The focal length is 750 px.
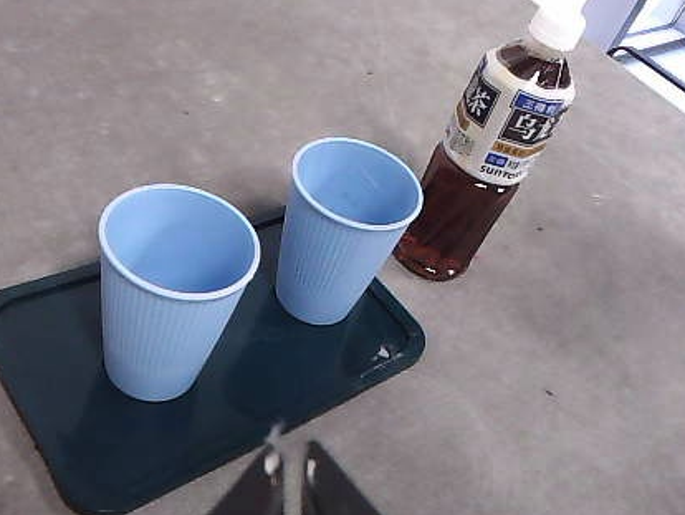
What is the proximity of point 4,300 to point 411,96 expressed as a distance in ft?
1.552

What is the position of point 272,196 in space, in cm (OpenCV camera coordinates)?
(-5.7, -4.9, 60.4)

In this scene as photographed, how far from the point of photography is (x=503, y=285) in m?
0.616

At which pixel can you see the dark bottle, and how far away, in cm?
(492, 158), 51.1 cm

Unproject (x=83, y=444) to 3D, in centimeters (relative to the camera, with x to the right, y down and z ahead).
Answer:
(-14.1, 10.2, 40.0)

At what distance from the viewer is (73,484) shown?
1.250 feet

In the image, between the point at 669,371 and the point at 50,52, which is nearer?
the point at 669,371

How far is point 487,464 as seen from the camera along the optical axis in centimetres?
48.5

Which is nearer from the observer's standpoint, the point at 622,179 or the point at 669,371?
the point at 669,371

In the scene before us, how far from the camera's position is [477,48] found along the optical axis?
2.955ft

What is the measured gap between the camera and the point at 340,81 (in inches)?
29.89

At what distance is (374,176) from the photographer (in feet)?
1.617

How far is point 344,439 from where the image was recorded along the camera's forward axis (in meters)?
0.463

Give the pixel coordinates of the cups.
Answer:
(177, 290)

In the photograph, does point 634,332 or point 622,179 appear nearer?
point 634,332

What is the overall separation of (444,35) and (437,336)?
474 millimetres

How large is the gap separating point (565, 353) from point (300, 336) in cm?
21.3

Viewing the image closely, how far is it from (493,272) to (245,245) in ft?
0.936

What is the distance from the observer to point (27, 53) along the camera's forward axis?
0.633 metres
